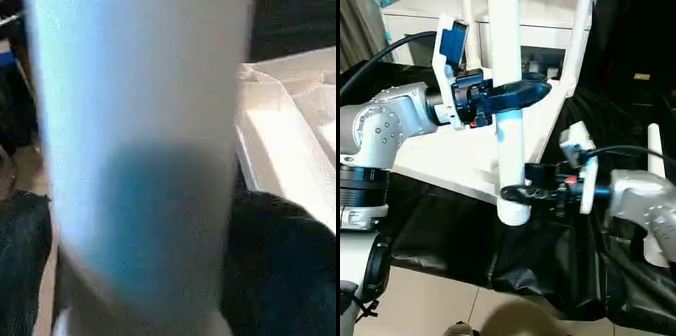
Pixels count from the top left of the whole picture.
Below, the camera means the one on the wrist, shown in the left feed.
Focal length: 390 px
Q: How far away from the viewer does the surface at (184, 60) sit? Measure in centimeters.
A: That's 6.5 cm.
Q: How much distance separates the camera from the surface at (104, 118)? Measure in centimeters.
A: Roughly 6.7 cm from the viewpoint.
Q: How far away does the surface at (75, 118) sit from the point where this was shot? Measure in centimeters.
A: It's about 6.8 cm away.
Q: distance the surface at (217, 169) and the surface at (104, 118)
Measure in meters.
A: 0.024 m
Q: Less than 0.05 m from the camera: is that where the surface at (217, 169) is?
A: no
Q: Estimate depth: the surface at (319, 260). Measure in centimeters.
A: Roughly 7.4 cm.
